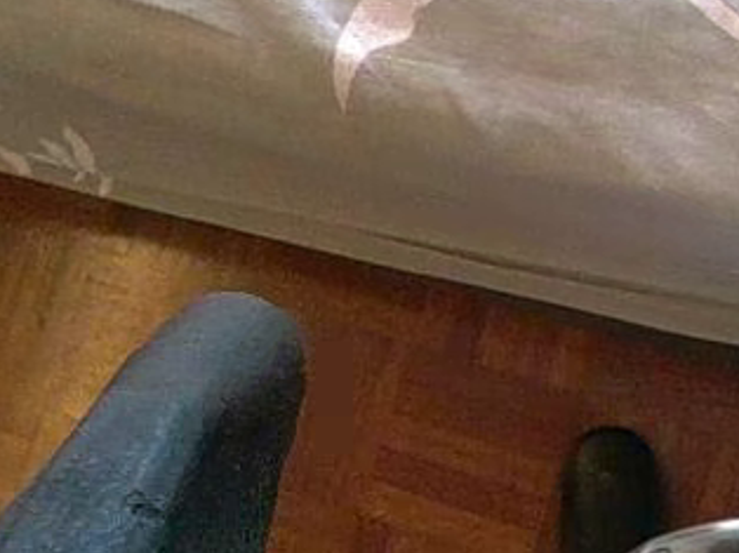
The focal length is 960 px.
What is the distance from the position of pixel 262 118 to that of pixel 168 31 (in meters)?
0.05

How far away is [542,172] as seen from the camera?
1.083ft

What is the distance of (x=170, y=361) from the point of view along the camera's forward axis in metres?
0.09

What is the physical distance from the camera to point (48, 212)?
30.91 inches

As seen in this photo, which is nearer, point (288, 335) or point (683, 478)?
point (288, 335)

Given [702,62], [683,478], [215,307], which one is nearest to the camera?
[215,307]

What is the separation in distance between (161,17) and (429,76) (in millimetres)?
93

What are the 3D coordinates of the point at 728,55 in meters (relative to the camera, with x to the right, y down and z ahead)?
(0.103, -0.064, 0.263)

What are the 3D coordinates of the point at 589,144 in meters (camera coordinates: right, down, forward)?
(0.070, -0.043, 0.301)

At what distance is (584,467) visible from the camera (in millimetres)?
669

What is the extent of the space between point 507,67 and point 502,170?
5.6 cm

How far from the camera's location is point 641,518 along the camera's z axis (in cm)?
64.5

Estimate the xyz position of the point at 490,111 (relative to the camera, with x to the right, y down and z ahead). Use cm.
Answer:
(3.8, -5.3, 30.2)

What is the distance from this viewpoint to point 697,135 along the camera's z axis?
0.922 feet

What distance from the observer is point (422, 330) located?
72.2 cm

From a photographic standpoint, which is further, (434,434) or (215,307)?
(434,434)

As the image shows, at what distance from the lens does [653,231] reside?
0.34 m

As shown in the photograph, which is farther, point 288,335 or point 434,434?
point 434,434

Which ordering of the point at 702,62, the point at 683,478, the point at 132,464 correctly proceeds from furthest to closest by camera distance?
the point at 683,478, the point at 702,62, the point at 132,464

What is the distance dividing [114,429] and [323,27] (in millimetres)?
247

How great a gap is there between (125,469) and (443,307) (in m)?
0.66

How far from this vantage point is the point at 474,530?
0.70 meters

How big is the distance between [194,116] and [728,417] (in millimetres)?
465
